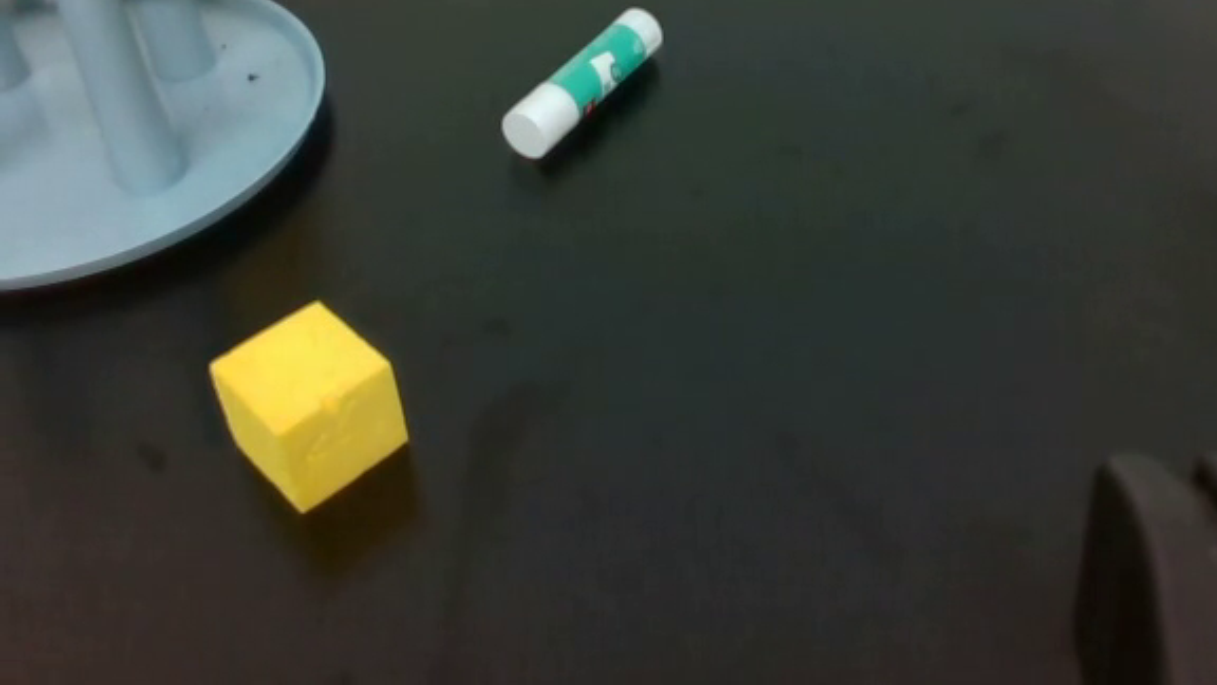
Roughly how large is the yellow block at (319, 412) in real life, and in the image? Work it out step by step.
Actual span ≈ 4.7 cm
Edges: (264, 330), (360, 474)
Span in the image = √((360 − 264)² + (474 − 330)²) = 173 px
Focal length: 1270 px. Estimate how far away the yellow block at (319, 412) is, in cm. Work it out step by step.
Distance from the camera = focal length × actual span / span in the image = 1270 × 4.7 / 173 = 34.5 cm
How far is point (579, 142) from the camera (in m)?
0.465
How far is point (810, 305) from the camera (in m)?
0.401
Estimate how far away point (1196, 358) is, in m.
0.385
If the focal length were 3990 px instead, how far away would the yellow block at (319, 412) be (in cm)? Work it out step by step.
Distance from the camera = focal length × actual span / span in the image = 3990 × 4.7 / 173 = 108.4 cm
